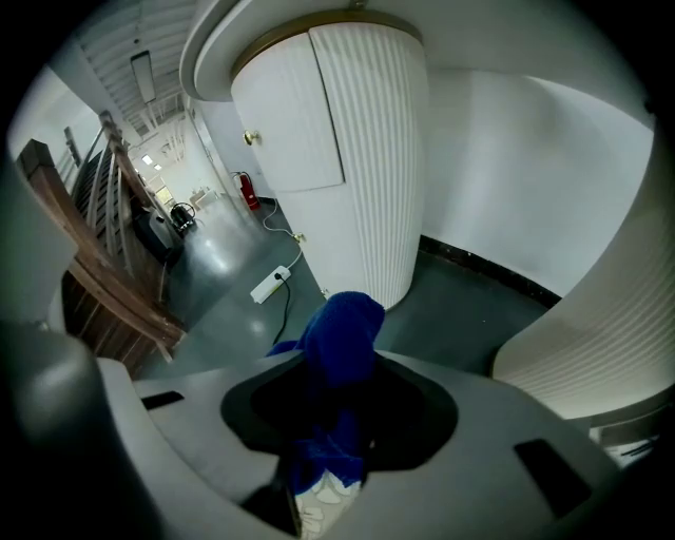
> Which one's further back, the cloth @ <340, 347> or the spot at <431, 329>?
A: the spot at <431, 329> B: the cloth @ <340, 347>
A
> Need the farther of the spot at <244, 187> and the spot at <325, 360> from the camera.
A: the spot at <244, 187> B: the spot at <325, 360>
A
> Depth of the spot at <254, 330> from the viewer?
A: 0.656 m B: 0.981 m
A
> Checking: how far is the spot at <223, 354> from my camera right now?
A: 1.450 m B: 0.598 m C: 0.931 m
B
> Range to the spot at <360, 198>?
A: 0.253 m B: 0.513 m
A
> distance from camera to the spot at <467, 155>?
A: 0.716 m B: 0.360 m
B
